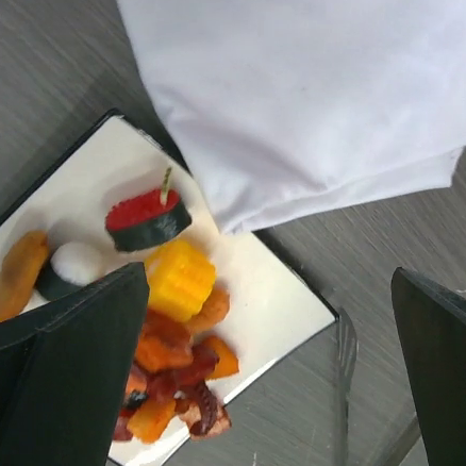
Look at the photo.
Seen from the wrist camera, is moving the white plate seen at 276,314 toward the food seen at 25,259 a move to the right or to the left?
left

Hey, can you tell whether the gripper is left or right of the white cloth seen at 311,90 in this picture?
left

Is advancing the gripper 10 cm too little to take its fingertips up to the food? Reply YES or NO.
NO

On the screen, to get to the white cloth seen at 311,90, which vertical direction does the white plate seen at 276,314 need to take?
up

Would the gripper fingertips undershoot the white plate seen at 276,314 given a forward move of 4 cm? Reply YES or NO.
YES

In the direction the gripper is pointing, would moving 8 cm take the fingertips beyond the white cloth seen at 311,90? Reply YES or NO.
NO

